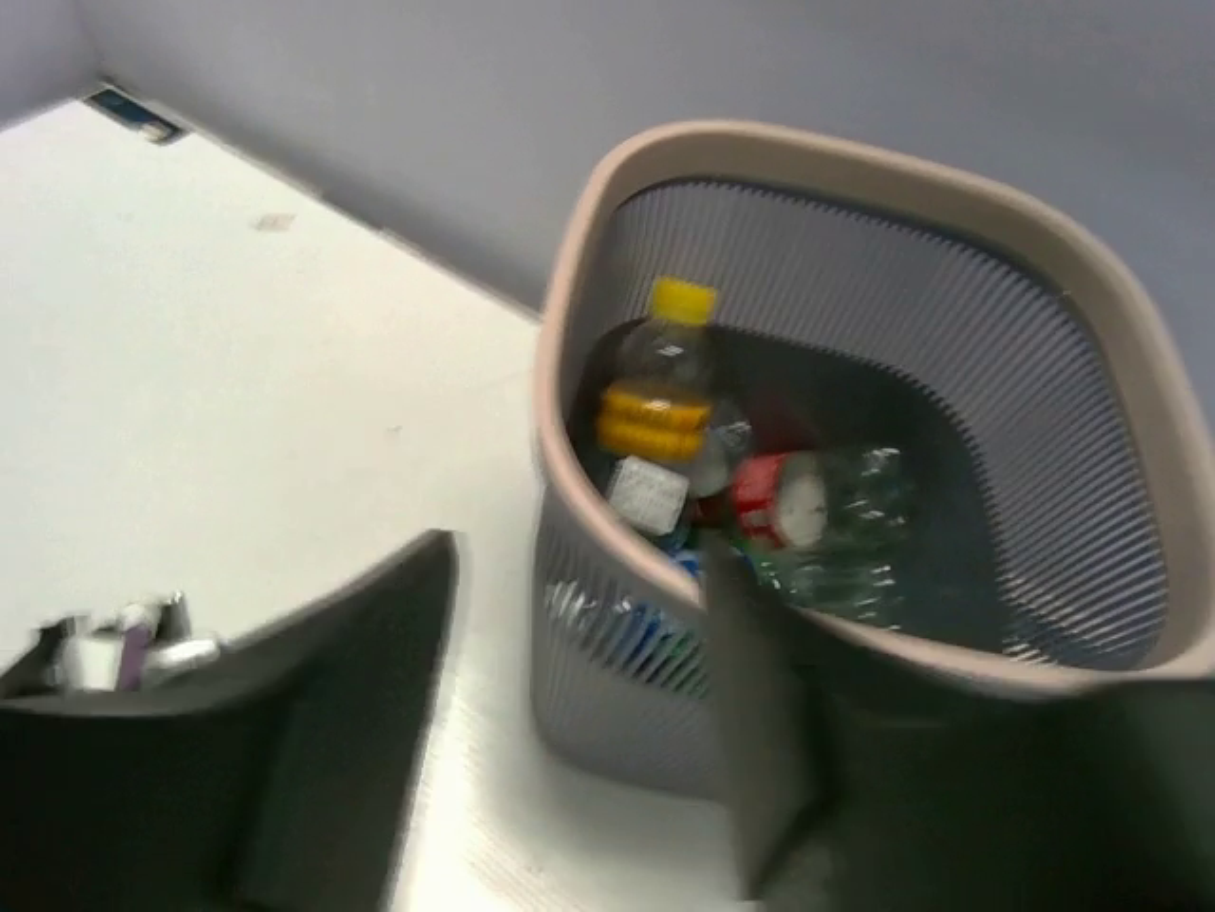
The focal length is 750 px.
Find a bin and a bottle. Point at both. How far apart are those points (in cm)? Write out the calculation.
Bin: at (887, 274), depth ≈ 38.9 cm
Bottle: at (655, 407), depth ≈ 38.3 cm
Difference across the image ≈ 14.1 cm
Depth difference = 38.9 - 38.3 = 0.6 cm
Distance = √(difference across the image² + depth difference²) = √(14.1² + 0.6²) = 14.1 cm
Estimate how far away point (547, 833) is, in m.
0.44
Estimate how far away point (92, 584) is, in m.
0.47
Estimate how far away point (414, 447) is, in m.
0.57
